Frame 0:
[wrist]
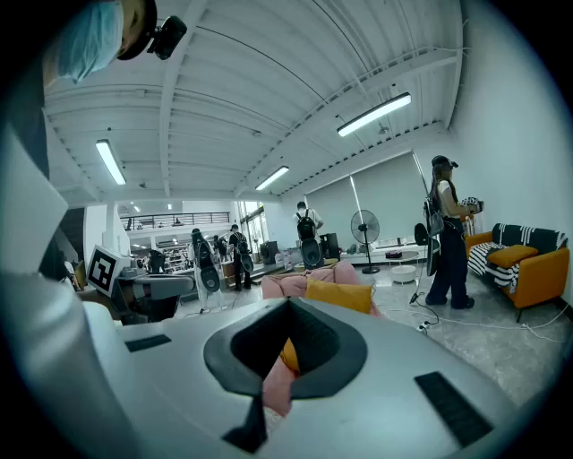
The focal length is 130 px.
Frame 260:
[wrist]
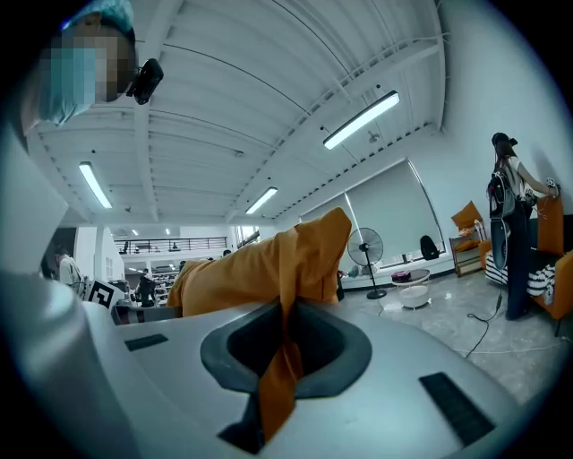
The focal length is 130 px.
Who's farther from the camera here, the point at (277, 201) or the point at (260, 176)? The point at (277, 201).
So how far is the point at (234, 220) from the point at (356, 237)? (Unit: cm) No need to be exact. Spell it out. Three hundred fifty centimetres.
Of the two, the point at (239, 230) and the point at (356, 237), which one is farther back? The point at (239, 230).
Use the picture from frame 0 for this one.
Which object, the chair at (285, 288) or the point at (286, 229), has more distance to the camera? The point at (286, 229).
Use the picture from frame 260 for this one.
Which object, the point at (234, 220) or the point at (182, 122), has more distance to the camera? The point at (234, 220).
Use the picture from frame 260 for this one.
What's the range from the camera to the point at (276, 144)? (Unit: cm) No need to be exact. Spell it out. One hundred ninety-two centimetres.
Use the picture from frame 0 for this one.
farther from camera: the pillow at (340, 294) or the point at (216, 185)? The point at (216, 185).
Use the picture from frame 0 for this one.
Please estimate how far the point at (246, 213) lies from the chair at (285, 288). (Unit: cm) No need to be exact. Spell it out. Five hundred thirty-two centimetres.
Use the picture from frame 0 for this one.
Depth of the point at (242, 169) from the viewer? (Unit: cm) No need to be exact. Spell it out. Two hundred ninety-nine centimetres.
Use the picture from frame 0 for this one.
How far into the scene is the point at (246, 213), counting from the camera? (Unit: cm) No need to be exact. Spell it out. Five hundred seventy-two centimetres.
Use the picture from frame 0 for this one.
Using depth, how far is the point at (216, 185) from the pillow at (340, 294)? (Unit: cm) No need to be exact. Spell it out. Three hundred ninety-three centimetres.
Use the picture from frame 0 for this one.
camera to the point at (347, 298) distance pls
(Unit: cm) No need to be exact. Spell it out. Sixty-three centimetres.
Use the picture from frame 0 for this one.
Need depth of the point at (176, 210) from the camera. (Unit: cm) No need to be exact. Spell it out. Five hundred fifteen centimetres.
